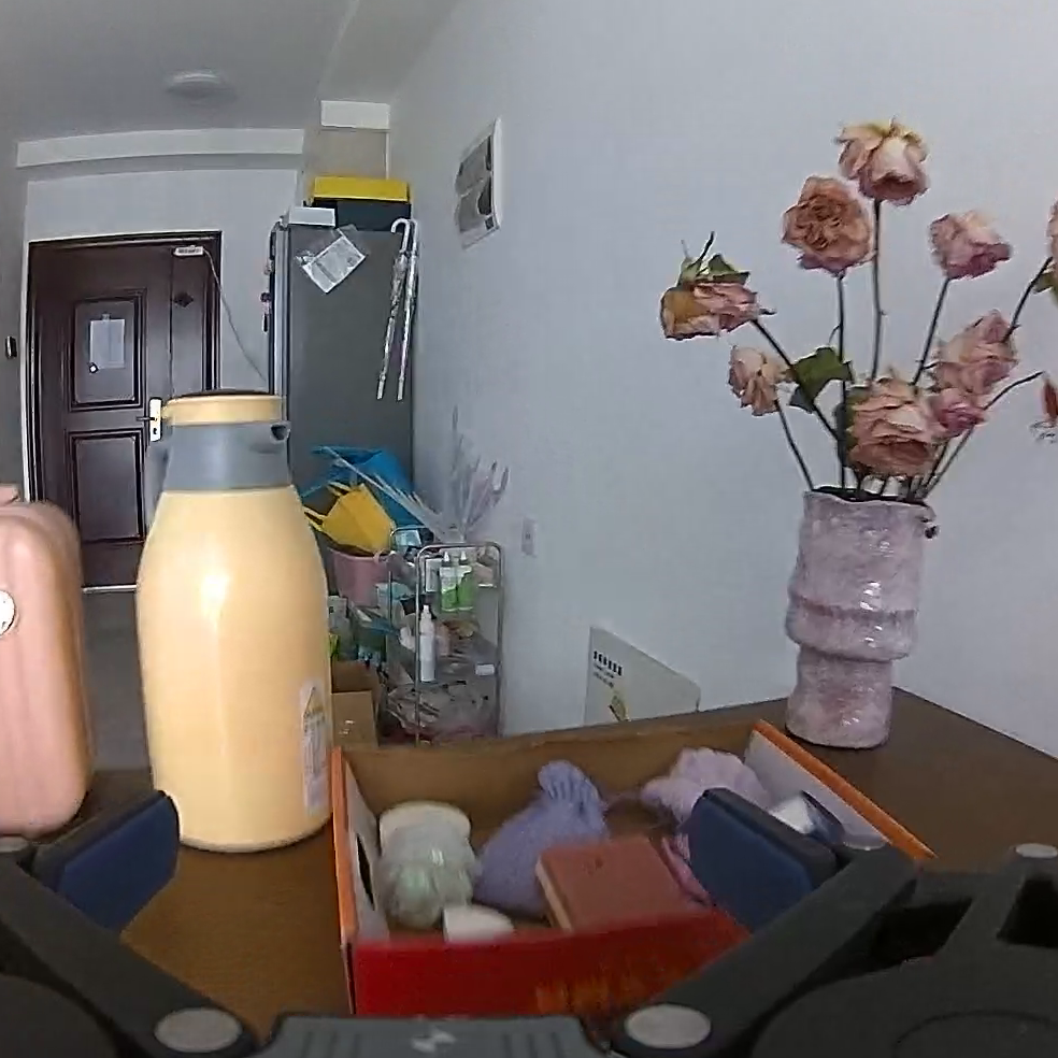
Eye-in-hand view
If I add a logo on one half, which half makes it overlap the tall yellow bottle at pixel column 229, row 574, left or right?
Answer: left
If each half of the frame held a separate inventory, which half's inventory, left or right, would contain the tall yellow bottle at pixel column 229, row 574?
Answer: left
